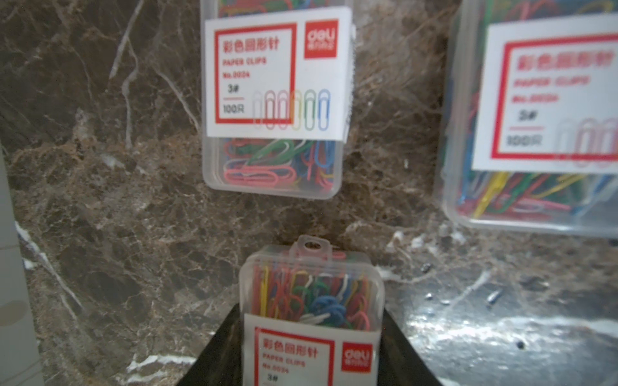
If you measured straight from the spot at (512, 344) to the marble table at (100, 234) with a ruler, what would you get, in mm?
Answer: 209 millimetres
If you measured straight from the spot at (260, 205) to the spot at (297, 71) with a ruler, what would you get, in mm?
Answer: 58 millimetres
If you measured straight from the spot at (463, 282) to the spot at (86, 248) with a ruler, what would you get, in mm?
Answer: 200 millimetres
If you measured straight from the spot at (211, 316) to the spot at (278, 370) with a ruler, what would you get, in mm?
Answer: 59 millimetres
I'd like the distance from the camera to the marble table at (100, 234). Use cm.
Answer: 12.5 centimetres
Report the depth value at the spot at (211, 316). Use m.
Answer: 0.116 metres
